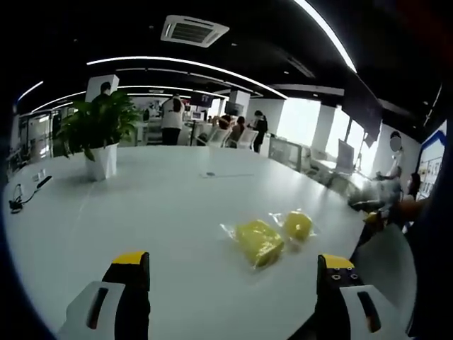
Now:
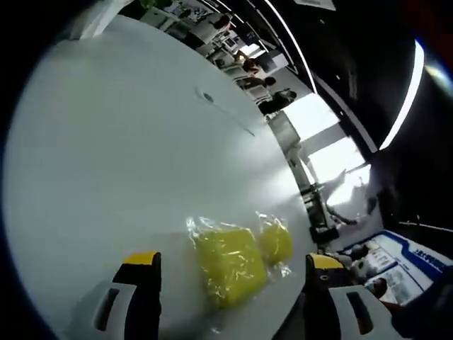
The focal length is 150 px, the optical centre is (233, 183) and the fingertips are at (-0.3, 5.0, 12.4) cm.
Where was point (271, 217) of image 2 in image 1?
[287, 212]
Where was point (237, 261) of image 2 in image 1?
[261, 238]
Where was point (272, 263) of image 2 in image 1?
[300, 237]
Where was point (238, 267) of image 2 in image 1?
[263, 242]
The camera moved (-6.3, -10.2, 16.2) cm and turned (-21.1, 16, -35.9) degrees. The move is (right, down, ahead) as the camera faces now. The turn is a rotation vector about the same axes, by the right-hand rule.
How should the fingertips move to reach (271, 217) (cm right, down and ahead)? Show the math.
Match in image 1: (287, 212)
Lens distortion: too large to triangulate
Depth ~ 35.7 cm
Right of the camera ~ 9.3 cm
Down from the camera ~ 8.4 cm
Offset = (right, down, depth) - fingertips = (9.3, 8.4, 35.7) - (-0.3, 5.0, 12.4) = (9.6, 3.4, 23.3) cm
Between the fingers? no
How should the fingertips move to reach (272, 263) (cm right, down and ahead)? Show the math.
Match in image 1: (300, 237)
Lens distortion: large, but it has little effect on this depth
With the camera's turn undone = (300, 237) rotated by (21.1, -16, 35.9) degrees = (231, 194)
Shift in y = 194 - 263 = -69 px
Pixels from centre = 194 - 183 = 11 px
Depth = (focal length * move down - pixels from centre * move ahead) / shift = (150 * (-10.2) - 11 * 16.2) / (-69) = (-1530 - 178.2) / (-69) = -1708.2 / (-69) = 24.8 cm
Right of the camera ~ 7.4 cm
Down from the camera ~ 15.3 cm
Offset = (right, down, depth) - fingertips = (7.4, 15.3, 24.8) - (-0.3, 5.0, 12.4) = (7.7, 10.3, 12.4) cm
Between the fingers? no
